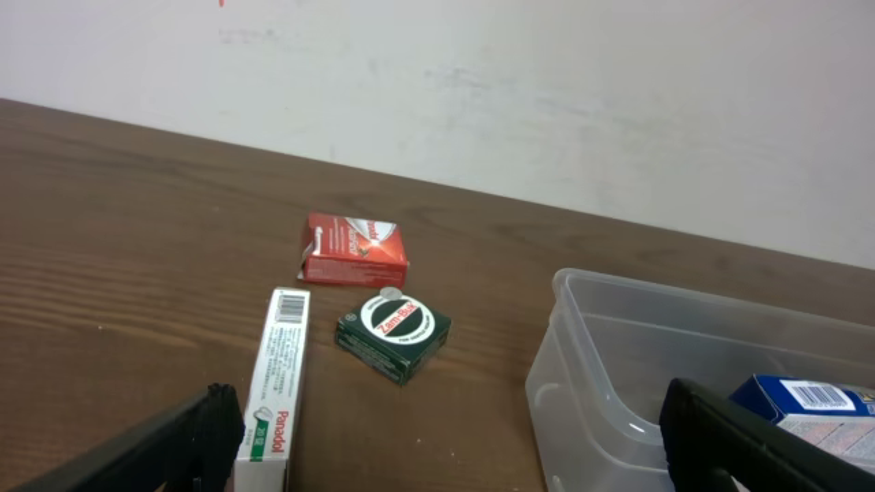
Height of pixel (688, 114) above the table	7 in
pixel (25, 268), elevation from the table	0 in
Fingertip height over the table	7 in
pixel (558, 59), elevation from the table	8 in
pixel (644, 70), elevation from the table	8 in
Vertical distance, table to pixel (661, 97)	7 in
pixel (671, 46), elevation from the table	9 in
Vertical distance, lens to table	10 in
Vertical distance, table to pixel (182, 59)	4 in
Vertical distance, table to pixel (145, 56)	3 in
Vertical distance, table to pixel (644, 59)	9 in
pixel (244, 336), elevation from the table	0 in
